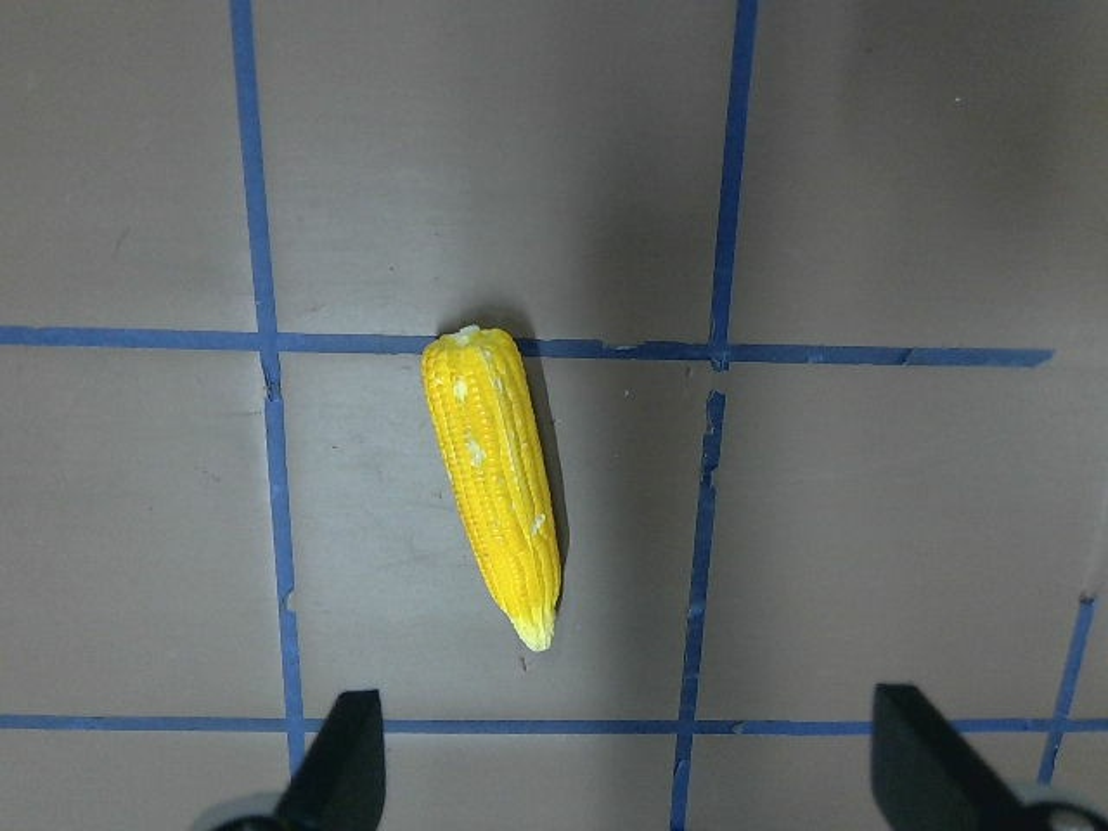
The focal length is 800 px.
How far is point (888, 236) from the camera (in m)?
0.410
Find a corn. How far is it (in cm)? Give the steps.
Pixel: (475, 381)
Opposite edges: (456, 499), (546, 479)
Size in pixels = sqrt((546 - 456)^2 + (499 - 479)^2) = 92 px
True size: about 4.6 cm
Distance from the camera = focal length * true size / size in pixels = 800 * 4.6 / 92 = 40.0 cm
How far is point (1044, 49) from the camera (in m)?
0.387
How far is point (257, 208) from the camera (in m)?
0.395
